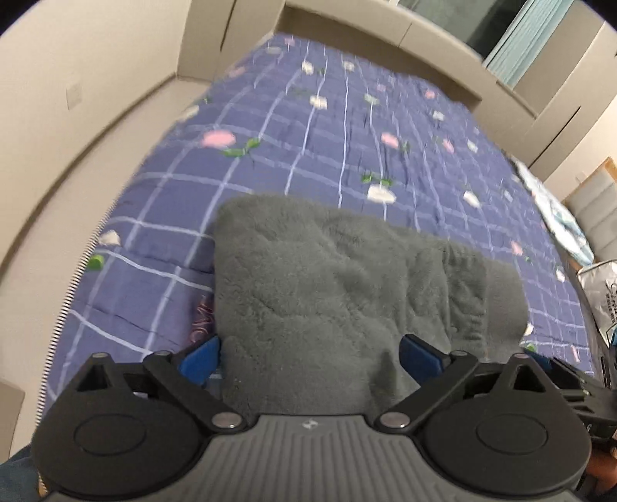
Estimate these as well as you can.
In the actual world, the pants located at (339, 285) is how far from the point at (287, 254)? 34 mm.
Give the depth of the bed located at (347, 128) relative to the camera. 489 mm.
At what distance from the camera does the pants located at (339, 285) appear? 158 mm.
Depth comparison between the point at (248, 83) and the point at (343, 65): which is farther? The point at (343, 65).
